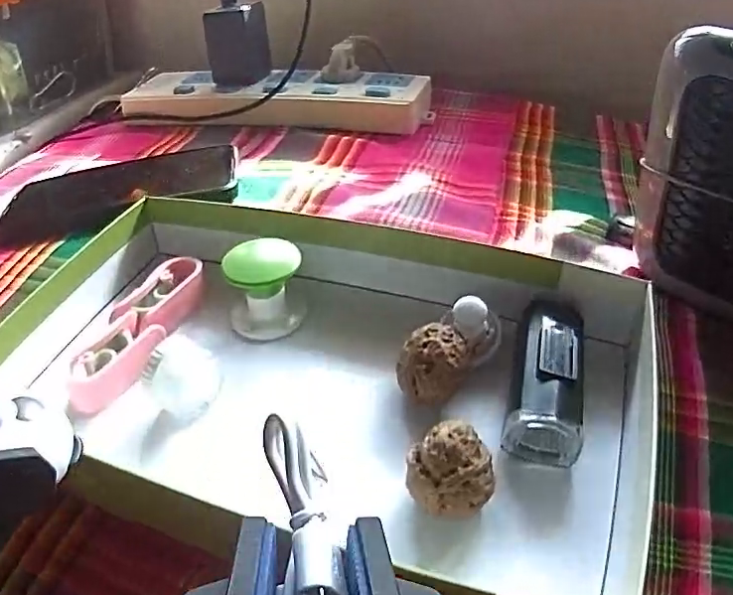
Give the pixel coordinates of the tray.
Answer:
(627, 512)

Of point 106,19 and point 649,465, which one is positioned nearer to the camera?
point 649,465

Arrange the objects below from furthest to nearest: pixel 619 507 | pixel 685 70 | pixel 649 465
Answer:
pixel 685 70, pixel 619 507, pixel 649 465

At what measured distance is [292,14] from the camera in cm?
57.1

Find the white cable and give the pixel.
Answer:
[306,541]

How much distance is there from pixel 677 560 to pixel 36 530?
0.729 feet

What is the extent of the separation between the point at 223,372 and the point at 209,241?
0.272 ft

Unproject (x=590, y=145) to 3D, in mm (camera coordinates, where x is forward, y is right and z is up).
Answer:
(433, 170, 118)

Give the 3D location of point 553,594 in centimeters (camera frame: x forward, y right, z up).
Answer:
(16.3, 5.9, -8.7)

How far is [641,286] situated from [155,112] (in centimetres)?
41.0

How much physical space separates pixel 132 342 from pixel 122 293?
0.064 meters

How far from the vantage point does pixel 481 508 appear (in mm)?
177

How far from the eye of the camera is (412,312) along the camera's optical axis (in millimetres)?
267

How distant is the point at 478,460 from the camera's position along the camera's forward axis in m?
0.176

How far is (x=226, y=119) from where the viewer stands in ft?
1.538

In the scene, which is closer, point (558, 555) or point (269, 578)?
point (269, 578)

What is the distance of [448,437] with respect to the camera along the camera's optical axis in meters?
0.177

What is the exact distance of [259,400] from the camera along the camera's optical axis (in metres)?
0.228

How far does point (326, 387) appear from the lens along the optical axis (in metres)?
0.233
